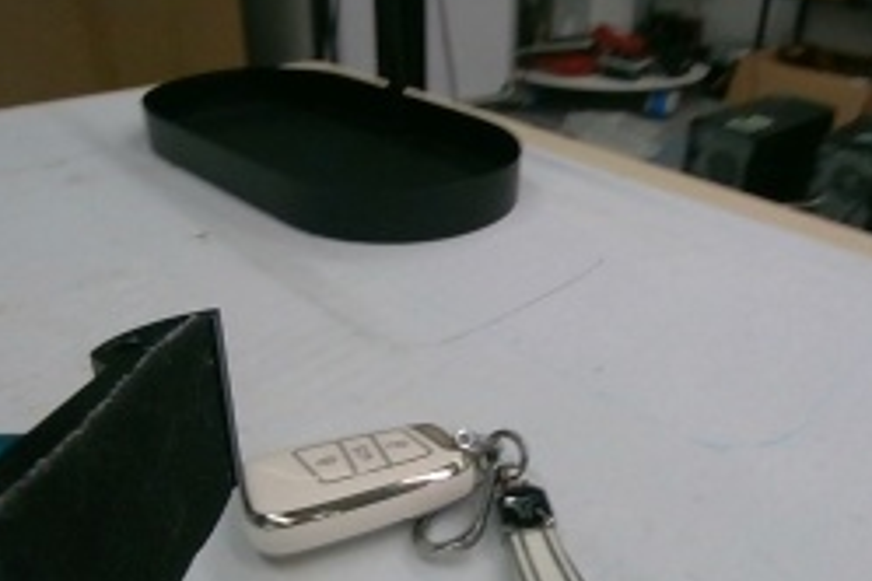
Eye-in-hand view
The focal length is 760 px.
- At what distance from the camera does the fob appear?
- Roughly 21.6 centimetres.
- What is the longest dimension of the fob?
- Roughly 6.8 centimetres.
